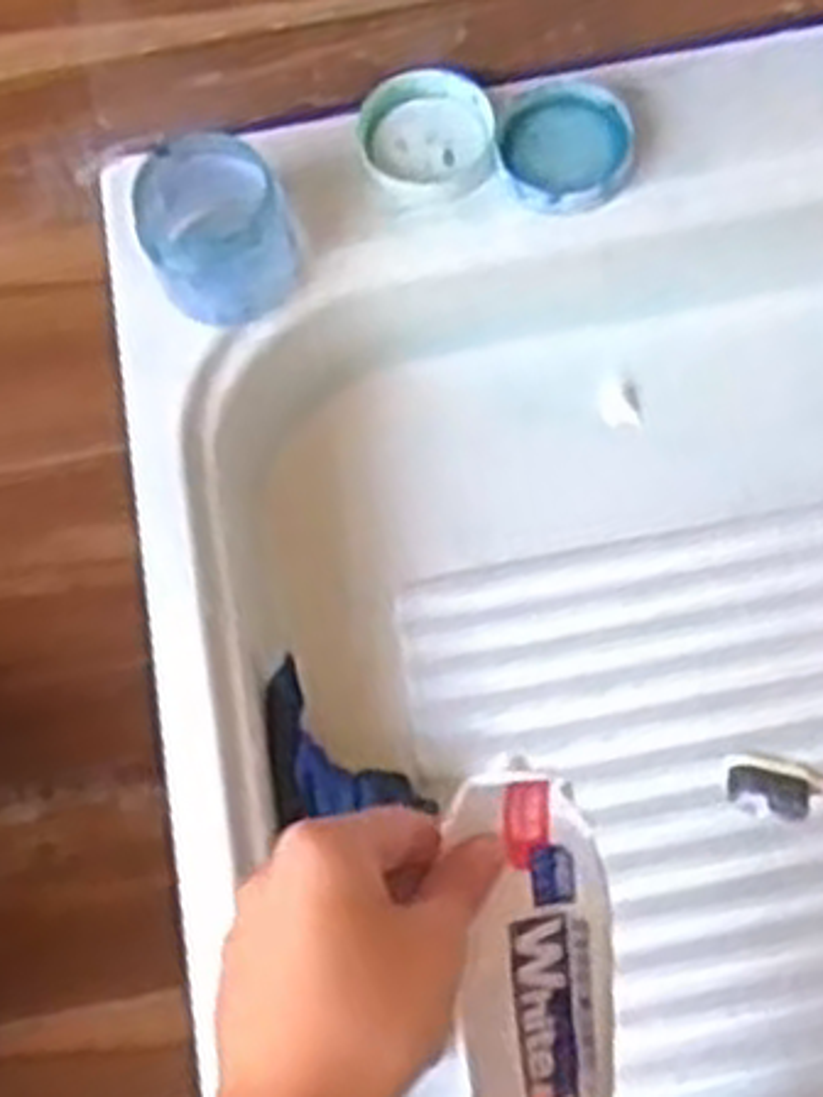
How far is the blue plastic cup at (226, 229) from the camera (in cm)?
68.8
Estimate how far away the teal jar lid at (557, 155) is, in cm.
72.3
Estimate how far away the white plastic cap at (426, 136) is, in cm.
72.8
